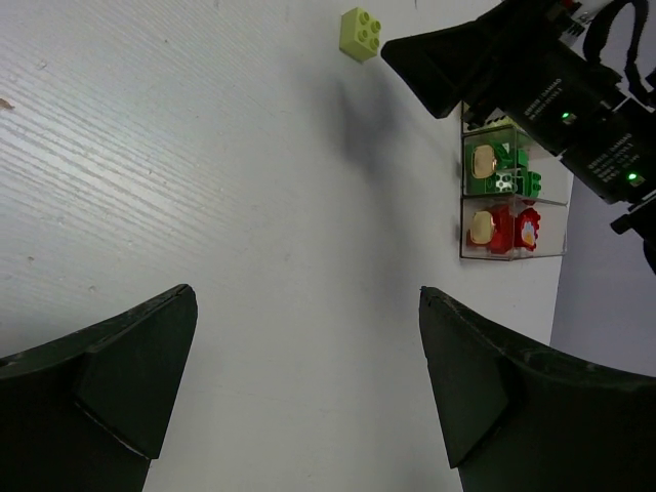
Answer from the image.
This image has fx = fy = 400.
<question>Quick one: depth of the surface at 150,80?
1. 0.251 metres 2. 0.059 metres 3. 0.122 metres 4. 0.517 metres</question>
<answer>1</answer>
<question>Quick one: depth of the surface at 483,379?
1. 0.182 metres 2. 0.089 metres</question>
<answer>2</answer>
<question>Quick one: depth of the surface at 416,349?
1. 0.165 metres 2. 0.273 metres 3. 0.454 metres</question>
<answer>3</answer>
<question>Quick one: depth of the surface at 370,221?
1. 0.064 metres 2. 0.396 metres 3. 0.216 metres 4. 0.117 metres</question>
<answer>2</answer>
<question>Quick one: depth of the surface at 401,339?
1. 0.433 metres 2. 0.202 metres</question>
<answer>1</answer>
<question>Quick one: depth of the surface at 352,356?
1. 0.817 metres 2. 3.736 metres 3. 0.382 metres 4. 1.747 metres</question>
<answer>3</answer>
